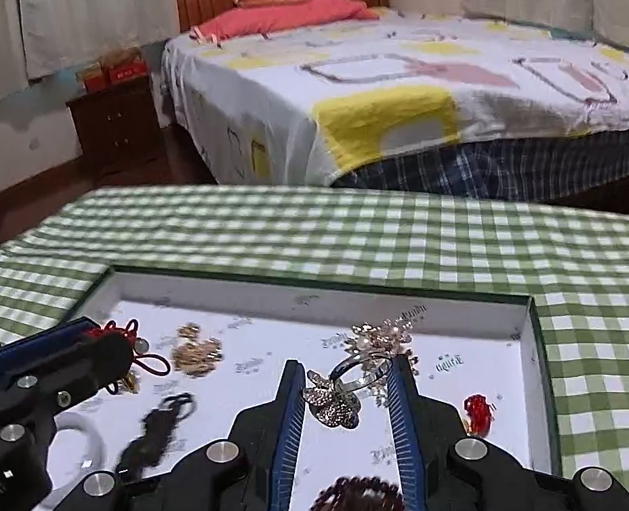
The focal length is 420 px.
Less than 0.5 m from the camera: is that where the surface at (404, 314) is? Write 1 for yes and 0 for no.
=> 1
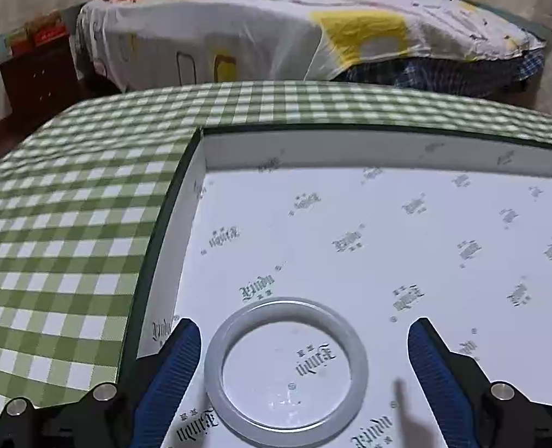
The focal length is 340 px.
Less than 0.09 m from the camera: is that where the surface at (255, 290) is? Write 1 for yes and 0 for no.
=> 0
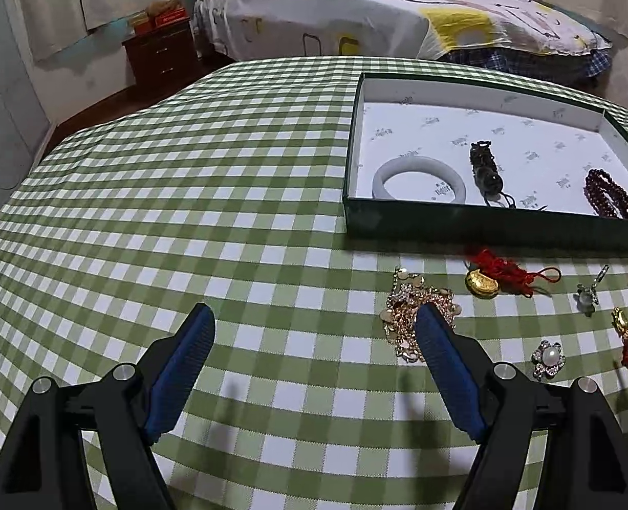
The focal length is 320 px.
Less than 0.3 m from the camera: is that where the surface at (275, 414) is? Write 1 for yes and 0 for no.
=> 1
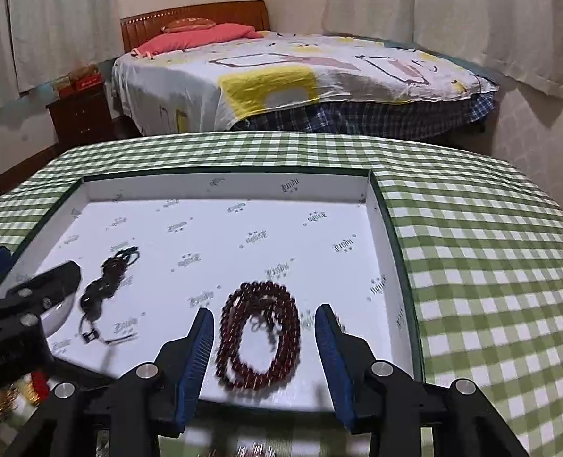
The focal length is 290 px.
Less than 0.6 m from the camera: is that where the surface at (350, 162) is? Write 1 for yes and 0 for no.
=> 1
